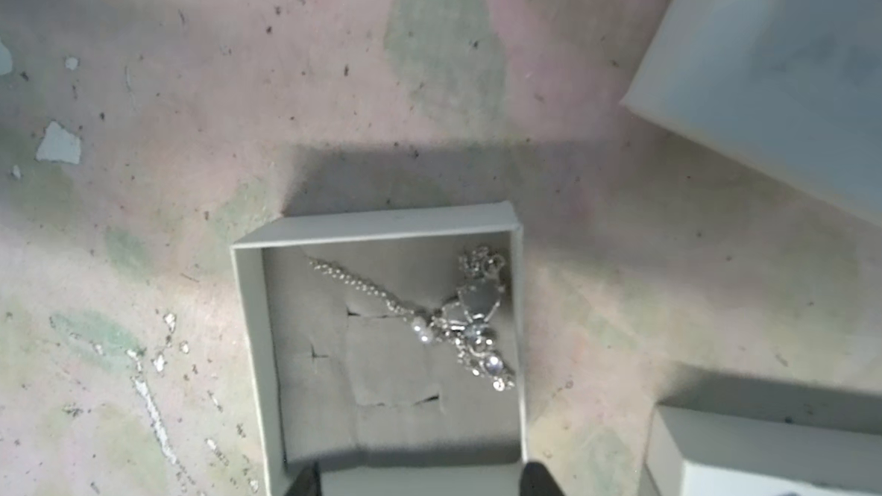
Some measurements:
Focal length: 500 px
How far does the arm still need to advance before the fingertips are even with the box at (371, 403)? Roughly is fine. 5 centimetres
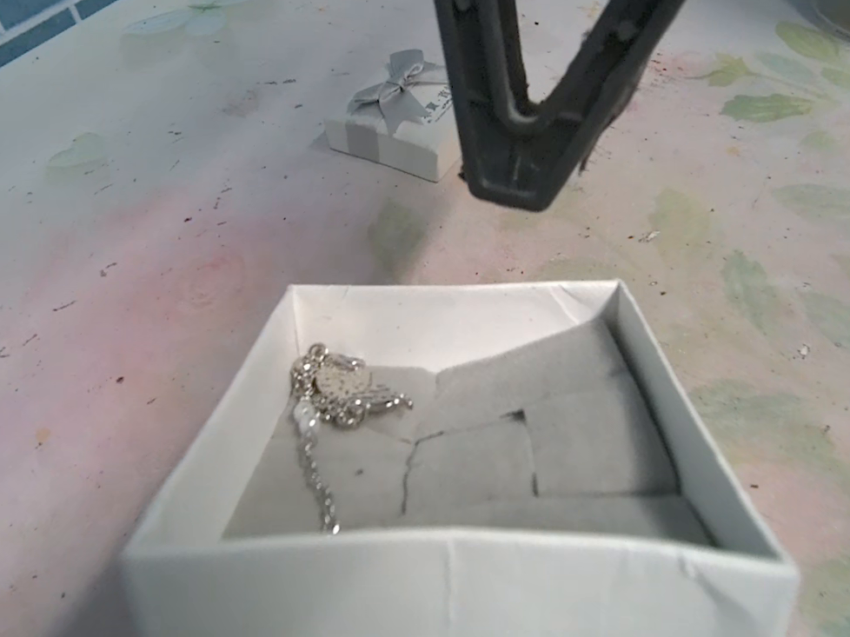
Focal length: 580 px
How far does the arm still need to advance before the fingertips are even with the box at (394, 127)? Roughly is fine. 24 centimetres
